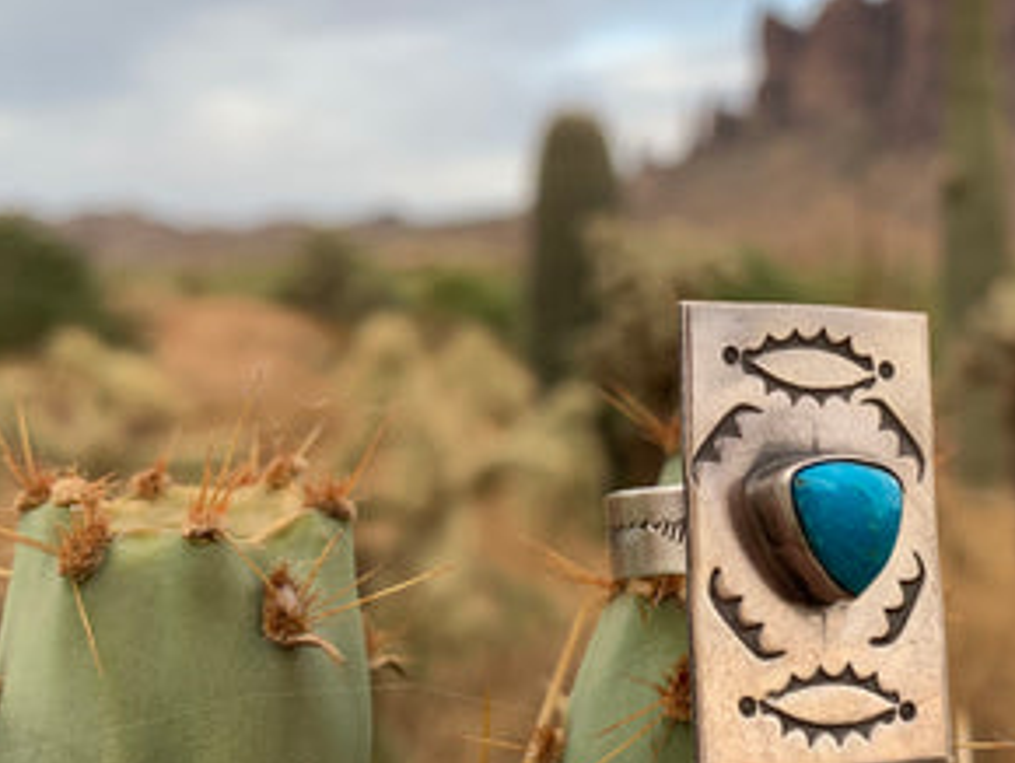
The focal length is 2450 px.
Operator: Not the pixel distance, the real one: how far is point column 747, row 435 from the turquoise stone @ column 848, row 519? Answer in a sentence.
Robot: distance from point column 747, row 435 to the turquoise stone @ column 848, row 519 is roughly 1.3 cm
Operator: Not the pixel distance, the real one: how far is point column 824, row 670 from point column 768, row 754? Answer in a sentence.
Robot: distance from point column 824, row 670 to point column 768, row 754 is roughly 0.9 cm
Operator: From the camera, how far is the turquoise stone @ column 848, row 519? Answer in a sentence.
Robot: Seen from the camera, the turquoise stone @ column 848, row 519 lies at a depth of 20.8 cm.
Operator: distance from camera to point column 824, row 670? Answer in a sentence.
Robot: Point column 824, row 670 appears at a camera distance of 21.4 cm.
